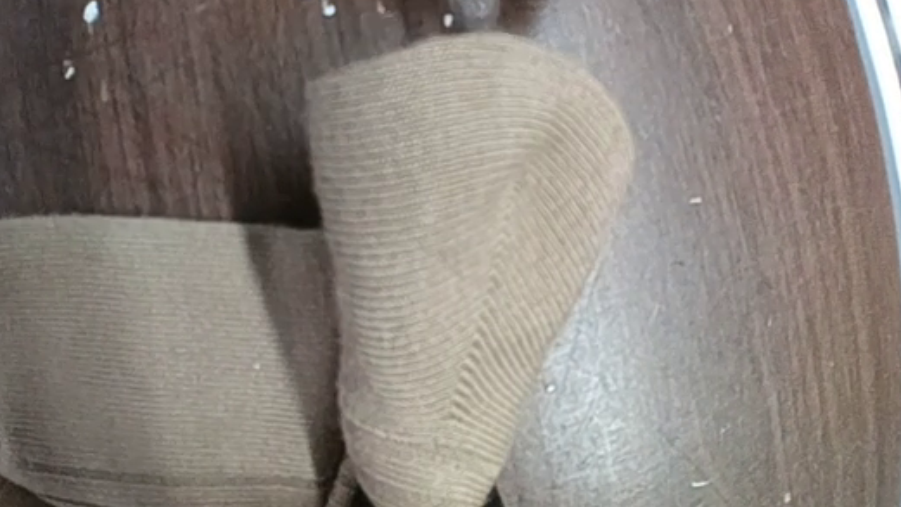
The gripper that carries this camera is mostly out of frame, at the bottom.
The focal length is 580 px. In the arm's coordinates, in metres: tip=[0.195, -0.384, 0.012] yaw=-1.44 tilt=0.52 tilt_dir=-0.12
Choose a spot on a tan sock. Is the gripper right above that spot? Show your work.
Tan sock: pixel (471, 156)
Where the gripper would land: (426, 498)
Offset right in the picture ≈ 0.000 m
Offset up in the picture ≈ 0.054 m
Picture right, in the arm's axes = (cos(yaw), sin(yaw)) = (cos(-1.44), sin(-1.44)) = (0.130, -0.991)
Picture up, in the arm's axes = (-sin(yaw), cos(yaw)) = (0.991, 0.130)
Move = offset right × picture right + offset up × picture up = 0.000 × (0.130, -0.991) + 0.054 × (0.991, 0.130) = (0.054, 0.007) m
New position = tip + move = (0.195, -0.384) + (0.054, 0.007) = (0.249, -0.377) m
Length of the move = √(0.054² + 0.007²) = 0.054 m
Lined up (within 0.02 m)? 0.054 ≥ 0.02, so no
